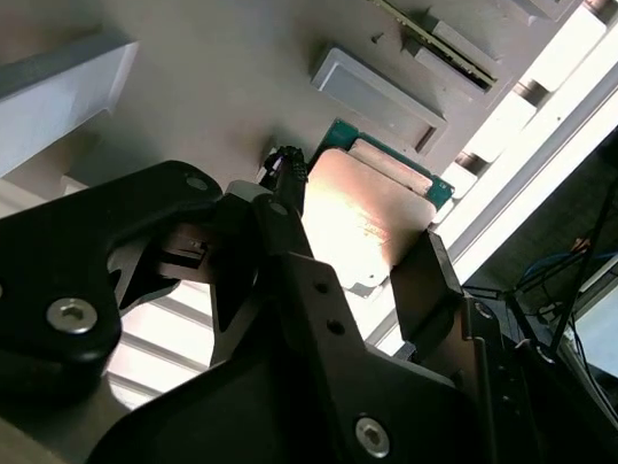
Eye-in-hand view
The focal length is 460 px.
### Determine whether the cpu @ (361, 217) is positioned farther from the camera than the spot at (186, 90).
No.

### Checking: how far is the cpu @ (361, 217) from the spot at (384, 430)?
Roughly 8.8 cm.

### Is the spot at (213, 72) more in the foreground than the spot at (615, 431)?
No.

### What is the depth value of the spot at (502, 14)?
Roughly 17.6 cm.

